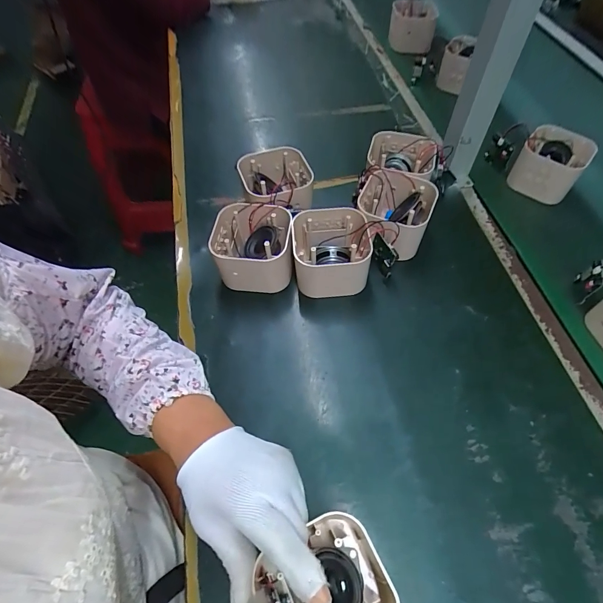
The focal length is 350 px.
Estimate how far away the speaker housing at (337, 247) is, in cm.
42.6
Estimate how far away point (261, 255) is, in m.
0.40
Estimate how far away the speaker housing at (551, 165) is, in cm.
52.7
